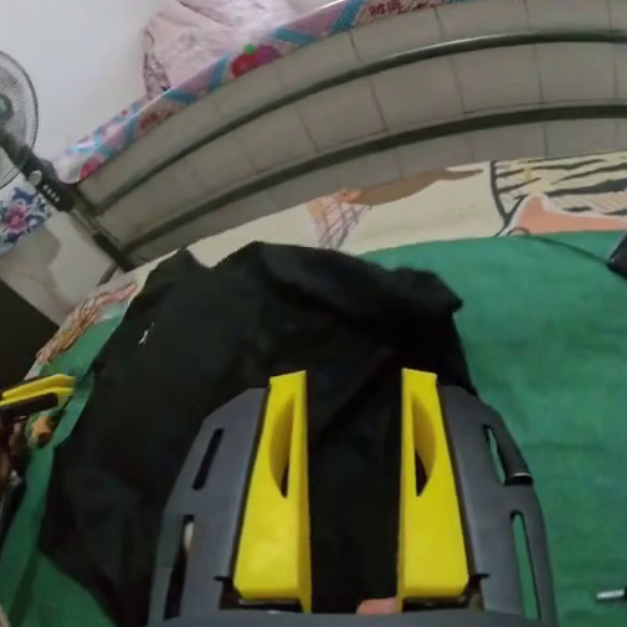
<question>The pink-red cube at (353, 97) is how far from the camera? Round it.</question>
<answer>This image doesn't seem to have a pink-red cube in it.</answer>
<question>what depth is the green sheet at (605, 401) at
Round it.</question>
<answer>Along the camera's viewing axis, the green sheet at (605, 401) is 0.26 metres out.</answer>
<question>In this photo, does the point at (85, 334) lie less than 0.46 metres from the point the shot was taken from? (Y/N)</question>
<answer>N</answer>
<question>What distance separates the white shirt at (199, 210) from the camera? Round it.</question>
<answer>The camera can't see the white shirt from here.</answer>
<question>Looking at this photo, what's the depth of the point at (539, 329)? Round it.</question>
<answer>From the lens, the point at (539, 329) is about 0.35 metres away.</answer>
